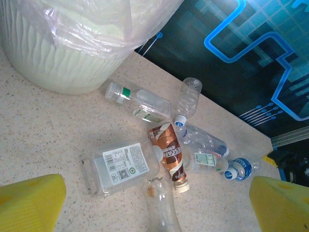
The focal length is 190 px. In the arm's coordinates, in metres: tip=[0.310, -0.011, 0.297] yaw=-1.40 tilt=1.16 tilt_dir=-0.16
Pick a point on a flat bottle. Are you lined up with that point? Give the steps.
Flat bottle: at (120, 166)
Where the gripper would land, going straight down: (49, 218)
Offset right in the picture ≈ 0.087 m
Offset up in the picture ≈ 0.086 m
Picture right, in the arm's axes = (cos(yaw), sin(yaw)) = (cos(-1.40), sin(-1.40)) = (0.170, -0.985)
Picture up, in the arm's axes = (-sin(yaw), cos(yaw)) = (0.985, 0.170)
Move = offset right × picture right + offset up × picture up = 0.087 × (0.170, -0.985) + 0.086 × (0.985, 0.170) = (0.099, -0.071) m
New position = tip + move = (0.310, -0.011) + (0.099, -0.071) = (0.409, -0.082) m
Length of the move = √(0.099² + (-0.071)²) = 0.122 m
Lined up (within 0.02 m)? 0.122 ≥ 0.02, so no
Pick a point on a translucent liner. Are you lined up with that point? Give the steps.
Translucent liner: at (96, 24)
Where the gripper would land, going straight down: (49, 218)
Offset right in the picture ≈ -0.041 m (measured in the arm's xy plane; from this camera angle, the point appears right of the landing spot)
Offset up in the picture ≈ 0.200 m
Picture right, in the arm's axes = (cos(yaw), sin(yaw)) = (cos(-1.40), sin(-1.40)) = (0.170, -0.985)
Picture up, in the arm's axes = (-sin(yaw), cos(yaw)) = (0.985, 0.170)
Move = offset right × picture right + offset up × picture up = -0.041 × (0.170, -0.985) + 0.200 × (0.985, 0.170) = (0.190, 0.074) m
New position = tip + move = (0.310, -0.011) + (0.190, 0.074) = (0.500, 0.063) m
Length of the move = √(0.190² + 0.074²) = 0.204 m
Lined up (within 0.02 m)? 0.204 ≥ 0.02, so no
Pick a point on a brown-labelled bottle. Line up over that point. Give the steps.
Brown-labelled bottle: at (170, 152)
Where the gripper would land, going straight down: (49, 218)
Offset right in the picture ≈ 0.203 m
Offset up in the picture ≈ 0.142 m
Picture right, in the arm's axes = (cos(yaw), sin(yaw)) = (cos(-1.40), sin(-1.40)) = (0.170, -0.985)
Picture up, in the arm's axes = (-sin(yaw), cos(yaw)) = (0.985, 0.170)
Move = offset right × picture right + offset up × picture up = 0.203 × (0.170, -0.985) + 0.142 × (0.985, 0.170) = (0.174, -0.176) m
New position = tip + move = (0.310, -0.011) + (0.174, -0.176) = (0.484, -0.187) m
Length of the move = √(0.174² + (-0.176)²) = 0.247 m
Lined up before the move (within 0.02 m)? 0.247 ≥ 0.02, so no
